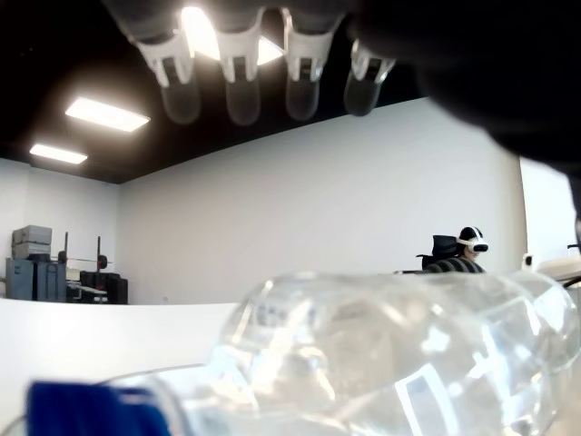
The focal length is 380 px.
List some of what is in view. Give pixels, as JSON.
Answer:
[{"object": "blue cap", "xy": [92, 411]}, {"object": "bottle", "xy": [389, 355]}]

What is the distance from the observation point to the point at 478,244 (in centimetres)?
214.5
